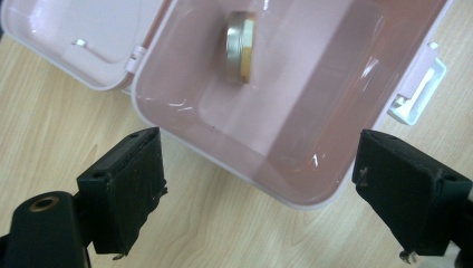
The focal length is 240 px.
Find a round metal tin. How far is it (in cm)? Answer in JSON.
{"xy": [242, 47], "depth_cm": 22.8}
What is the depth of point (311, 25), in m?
0.267
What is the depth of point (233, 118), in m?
0.283
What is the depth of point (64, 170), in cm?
32.5
